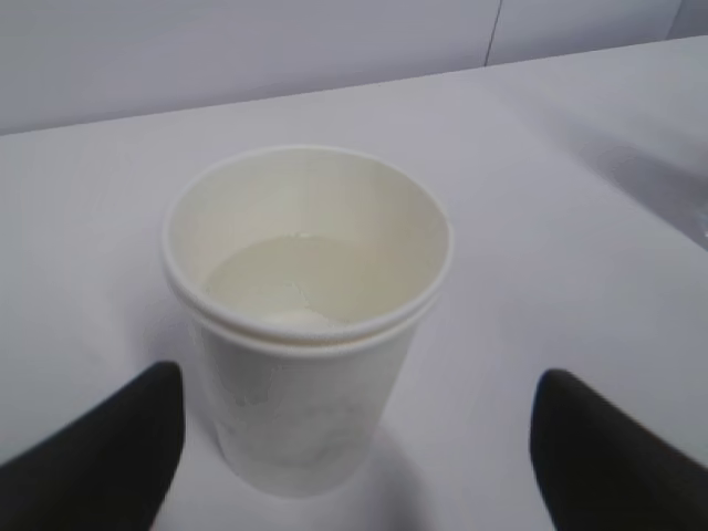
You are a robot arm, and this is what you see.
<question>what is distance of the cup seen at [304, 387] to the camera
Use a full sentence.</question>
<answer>In camera coordinates, the cup seen at [304, 387] has a depth of 0.124 m.</answer>
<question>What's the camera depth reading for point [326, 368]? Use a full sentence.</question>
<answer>The range from the camera to point [326, 368] is 0.121 m.</answer>
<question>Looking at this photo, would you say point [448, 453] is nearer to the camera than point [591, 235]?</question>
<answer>yes</answer>
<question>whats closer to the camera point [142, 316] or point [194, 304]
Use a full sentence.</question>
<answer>Measured from the camera, the closer of point [142, 316] and point [194, 304] is point [194, 304].</answer>
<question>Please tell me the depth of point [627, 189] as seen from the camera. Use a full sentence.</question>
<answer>Point [627, 189] has a depth from the camera of 0.338 m.</answer>
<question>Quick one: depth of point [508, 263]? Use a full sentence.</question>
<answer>The range from the camera to point [508, 263] is 0.267 m.</answer>
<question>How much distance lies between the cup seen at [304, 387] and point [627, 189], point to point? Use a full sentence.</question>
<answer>The estimated distance from point [627, 189] to the cup seen at [304, 387] is 0.287 m.</answer>
